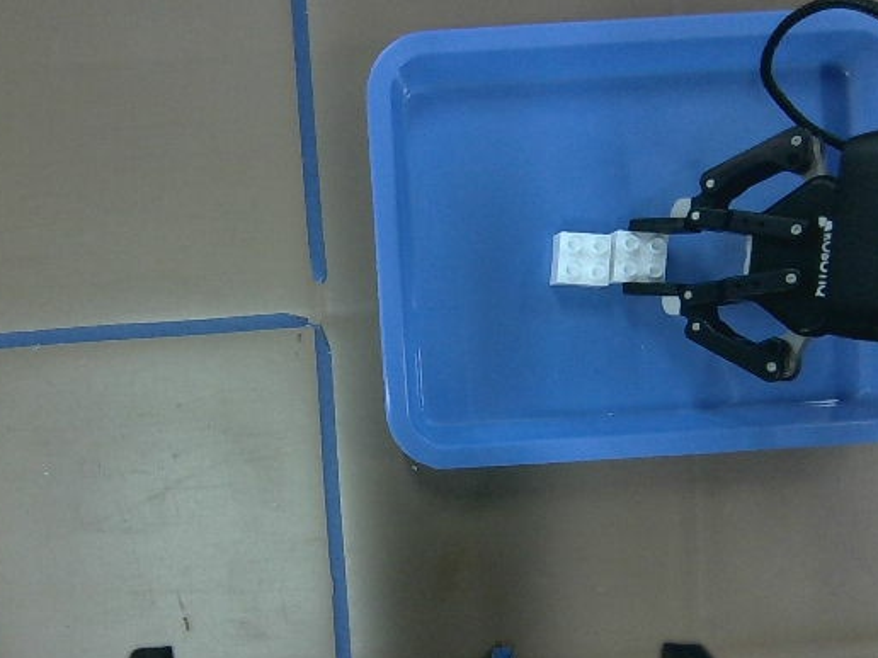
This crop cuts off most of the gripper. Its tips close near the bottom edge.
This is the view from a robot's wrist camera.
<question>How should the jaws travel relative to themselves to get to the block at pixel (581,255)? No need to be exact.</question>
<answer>0.12 m to the right, then 0.09 m up, then 0.34 m forward.</answer>
